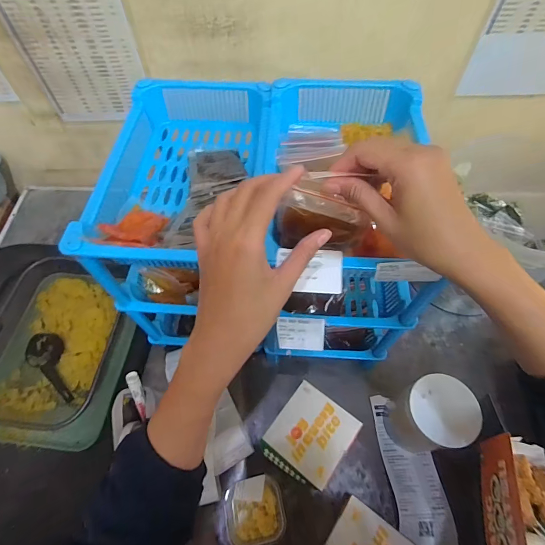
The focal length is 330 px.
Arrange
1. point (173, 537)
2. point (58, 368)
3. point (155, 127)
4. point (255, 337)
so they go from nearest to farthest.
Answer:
point (255, 337), point (173, 537), point (155, 127), point (58, 368)

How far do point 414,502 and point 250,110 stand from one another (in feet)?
2.036

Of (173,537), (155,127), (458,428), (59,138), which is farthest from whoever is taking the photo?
(59,138)

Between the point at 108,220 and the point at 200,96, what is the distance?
24.1cm

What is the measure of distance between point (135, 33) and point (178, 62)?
3.14 inches

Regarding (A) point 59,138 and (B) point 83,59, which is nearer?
(B) point 83,59

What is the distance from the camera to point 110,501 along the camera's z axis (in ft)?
0.817

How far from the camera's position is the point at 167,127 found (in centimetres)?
50.9

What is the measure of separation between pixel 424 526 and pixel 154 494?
39.5 centimetres

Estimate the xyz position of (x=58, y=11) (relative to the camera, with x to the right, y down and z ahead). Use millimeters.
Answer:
(-351, -429, 545)

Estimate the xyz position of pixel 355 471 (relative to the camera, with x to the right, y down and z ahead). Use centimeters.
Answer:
(12.8, 30.6, 51.2)

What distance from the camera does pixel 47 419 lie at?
0.534 m

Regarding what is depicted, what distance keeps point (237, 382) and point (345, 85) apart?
0.483m

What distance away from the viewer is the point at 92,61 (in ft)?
2.023

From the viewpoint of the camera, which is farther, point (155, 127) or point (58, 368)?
point (58, 368)

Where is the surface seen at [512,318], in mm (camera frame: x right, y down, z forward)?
(165, 31, 229)

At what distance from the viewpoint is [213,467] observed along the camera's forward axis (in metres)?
0.477

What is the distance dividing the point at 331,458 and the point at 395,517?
0.129 meters

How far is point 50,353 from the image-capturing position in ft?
1.861

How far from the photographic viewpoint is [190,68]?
2.074ft

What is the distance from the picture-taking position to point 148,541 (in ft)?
0.847

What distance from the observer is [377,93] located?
17.89 inches

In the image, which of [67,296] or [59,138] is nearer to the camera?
[67,296]
